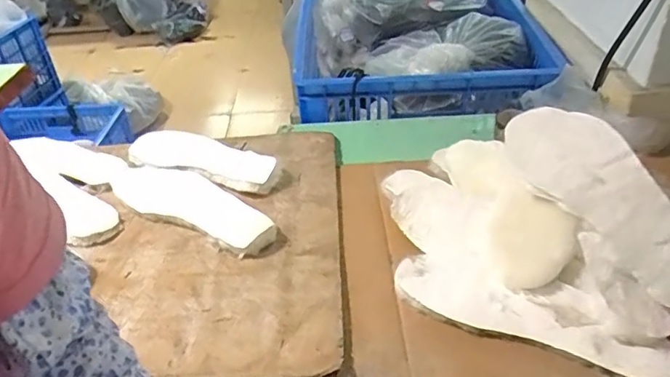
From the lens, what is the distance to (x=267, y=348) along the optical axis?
521mm

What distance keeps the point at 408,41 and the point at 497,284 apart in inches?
26.98

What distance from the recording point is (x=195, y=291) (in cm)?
59.5

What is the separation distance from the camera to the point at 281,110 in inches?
98.48

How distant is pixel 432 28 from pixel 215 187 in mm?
649

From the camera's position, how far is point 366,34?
119.0cm

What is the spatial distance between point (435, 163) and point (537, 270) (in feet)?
0.79

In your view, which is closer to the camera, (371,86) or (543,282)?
(543,282)

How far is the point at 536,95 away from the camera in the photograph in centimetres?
84.2

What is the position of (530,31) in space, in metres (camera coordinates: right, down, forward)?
(0.379, -0.304, 1.020)

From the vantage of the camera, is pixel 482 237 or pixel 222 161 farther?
pixel 222 161

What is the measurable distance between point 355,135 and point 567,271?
1.582ft

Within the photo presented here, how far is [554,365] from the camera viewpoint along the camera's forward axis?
49.2 centimetres

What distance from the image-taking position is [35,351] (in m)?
0.28

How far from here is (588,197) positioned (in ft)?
1.75

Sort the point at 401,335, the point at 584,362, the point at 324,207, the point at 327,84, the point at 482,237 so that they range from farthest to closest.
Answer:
the point at 327,84 > the point at 324,207 > the point at 482,237 > the point at 401,335 > the point at 584,362

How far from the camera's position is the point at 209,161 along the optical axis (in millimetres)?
789

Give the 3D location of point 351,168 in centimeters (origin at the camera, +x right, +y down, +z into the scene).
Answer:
(2.4, -3.0, 78.6)

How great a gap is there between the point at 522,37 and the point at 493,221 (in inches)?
21.14

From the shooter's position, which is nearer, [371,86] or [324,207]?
[324,207]

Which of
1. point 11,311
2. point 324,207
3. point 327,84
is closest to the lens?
point 11,311

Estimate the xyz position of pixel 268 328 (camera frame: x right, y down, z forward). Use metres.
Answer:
(-0.069, 0.144, 0.542)

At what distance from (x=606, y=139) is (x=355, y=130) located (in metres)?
0.47
